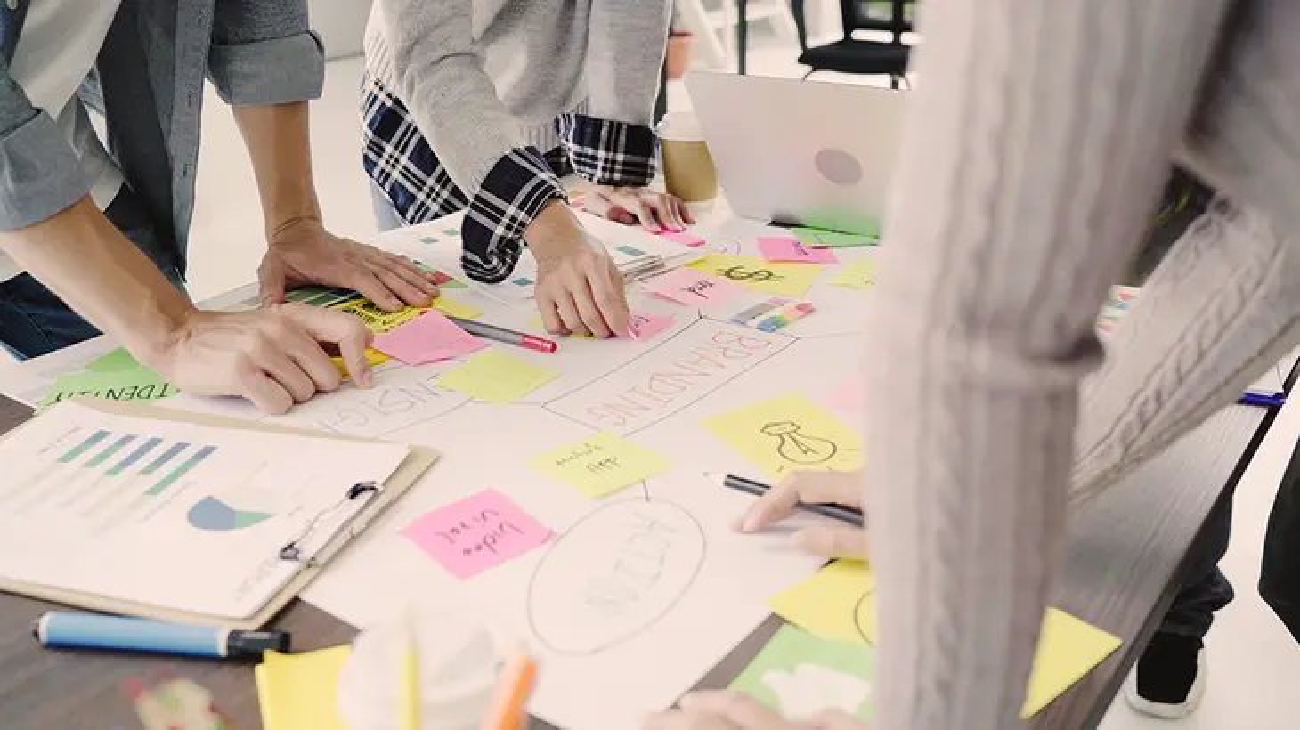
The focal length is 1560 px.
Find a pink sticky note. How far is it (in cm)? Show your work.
Pixel: (476, 533)
Endpoints: (403, 536), (549, 527)
Size in the image = √((549 − 403)² + (536 − 527)²) = 146 px
Physical size ≈ 9.0 cm
Distance = focal length × physical size ÷ size in the image = 1560 × 9.0 ÷ 146 = 96.2 cm
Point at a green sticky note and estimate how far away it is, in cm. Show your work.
Pixel: (811, 675)
Endpoints: (741, 672), (875, 679)
Size in the image = √((875 − 741)² + (679 − 672)²) = 134 px
Physical size ≈ 7.1 cm
Distance = focal length × physical size ÷ size in the image = 1560 × 7.1 ÷ 134 = 82.7 cm
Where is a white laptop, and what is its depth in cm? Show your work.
Pixel: (800, 148)
Endpoints: (695, 113), (889, 177)
Size in the image = √((889 − 695)² + (177 − 113)²) = 204 px
Physical size ≈ 19.5 cm
Distance = focal length × physical size ÷ size in the image = 1560 × 19.5 ÷ 204 = 149.1 cm
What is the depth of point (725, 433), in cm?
107.0
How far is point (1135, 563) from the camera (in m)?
0.915
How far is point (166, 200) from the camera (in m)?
1.432
